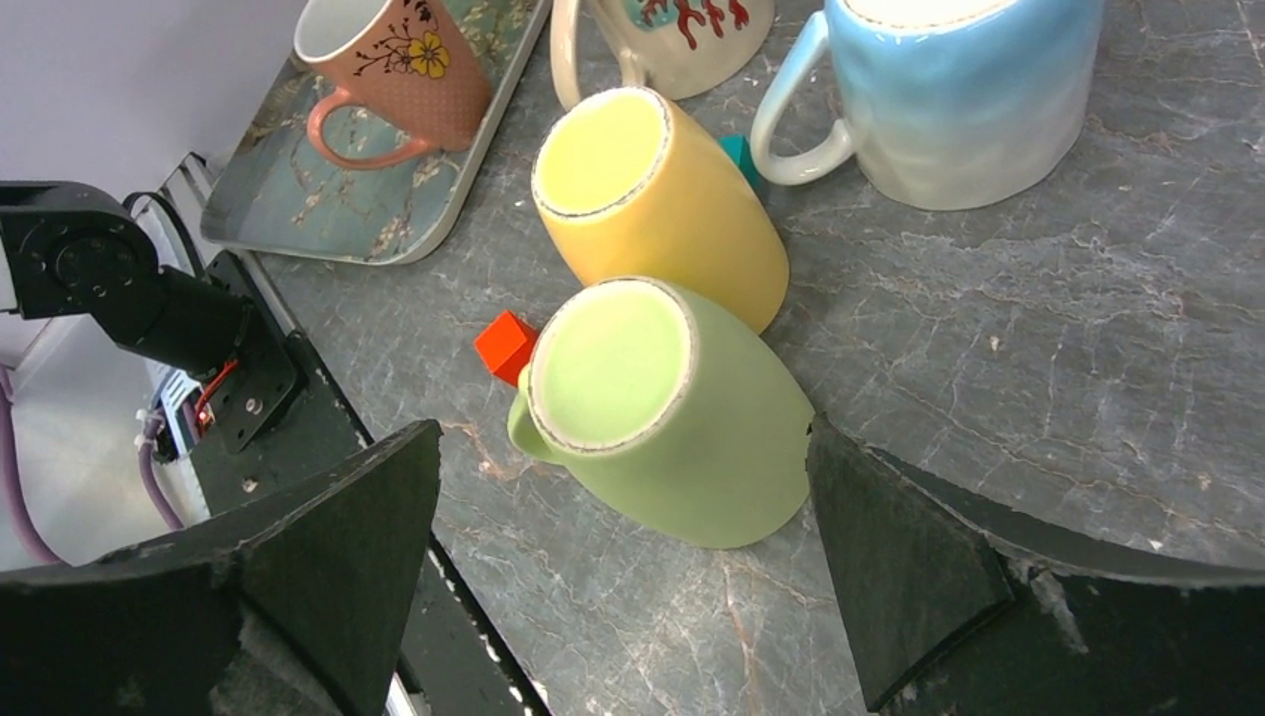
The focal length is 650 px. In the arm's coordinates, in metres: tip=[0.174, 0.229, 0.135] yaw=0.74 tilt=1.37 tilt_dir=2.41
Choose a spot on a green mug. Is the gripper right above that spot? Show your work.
Green mug: pixel (661, 403)
Spot straight below the gripper: (708, 488)
Error right in the picture ≈ -0.001 m
Error up in the picture ≈ 0.016 m
Picture right, in the arm's axes = (cos(yaw), sin(yaw)) = (cos(0.74), sin(0.74)) = (0.738, 0.674)
Picture up, in the arm's axes = (-sin(yaw), cos(yaw)) = (-0.674, 0.738)
Move = error right × picture right + error up × picture up = -0.001 × (0.738, 0.674) + 0.016 × (-0.674, 0.738) = (-0.012, 0.011) m
Target = tip + move = (0.174, 0.229) + (-0.012, 0.011) = (0.162, 0.240) m
Length of the move = √((-0.012)² + 0.011²) = 0.016 m
Lined up (within 0.02 m)? 0.016 < 0.02, so yes
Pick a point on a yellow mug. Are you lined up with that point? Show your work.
Yellow mug: pixel (648, 205)
Spot straight below the gripper: (708, 488)
Error right in the picture ≈ -0.005 m
Error up in the picture ≈ 0.088 m
Picture right, in the arm's axes = (cos(yaw), sin(yaw)) = (cos(0.74), sin(0.74)) = (0.738, 0.674)
Picture up, in the arm's axes = (-sin(yaw), cos(yaw)) = (-0.674, 0.738)
Move = error right × picture right + error up × picture up = -0.005 × (0.738, 0.674) + 0.088 × (-0.674, 0.738) = (-0.063, 0.062) m
Target = tip + move = (0.174, 0.229) + (-0.063, 0.062) = (0.111, 0.291) m
Length of the move = √((-0.063)² + 0.062²) = 0.088 m
Lined up (within 0.02 m)? 0.088 ≥ 0.02, so no
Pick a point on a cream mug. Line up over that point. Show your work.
Cream mug: pixel (682, 44)
Spot straight below the gripper: (708, 488)
Error right in the picture ≈ -0.012 m
Error up in the picture ≈ 0.238 m
Picture right, in the arm's axes = (cos(yaw), sin(yaw)) = (cos(0.74), sin(0.74)) = (0.738, 0.674)
Picture up, in the arm's axes = (-sin(yaw), cos(yaw)) = (-0.674, 0.738)
Move = error right × picture right + error up × picture up = -0.012 × (0.738, 0.674) + 0.238 × (-0.674, 0.738) = (-0.169, 0.168) m
Target = tip + move = (0.174, 0.229) + (-0.169, 0.168) = (0.005, 0.397) m
Length of the move = √((-0.169)² + 0.168²) = 0.238 m
Already lined up (within 0.02 m)? 0.238 ≥ 0.02, so no
